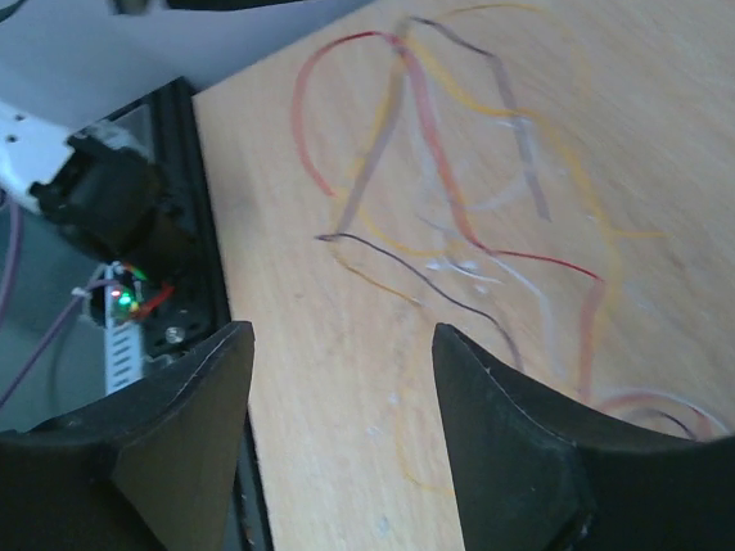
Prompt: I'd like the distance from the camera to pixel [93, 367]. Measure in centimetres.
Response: 48 centimetres

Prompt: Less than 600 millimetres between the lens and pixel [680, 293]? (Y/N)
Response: Y

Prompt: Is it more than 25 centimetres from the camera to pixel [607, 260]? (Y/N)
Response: Y

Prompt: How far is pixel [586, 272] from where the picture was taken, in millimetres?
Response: 371 millimetres

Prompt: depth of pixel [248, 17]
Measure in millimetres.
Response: 654 millimetres

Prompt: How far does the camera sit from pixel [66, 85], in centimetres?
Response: 65 centimetres

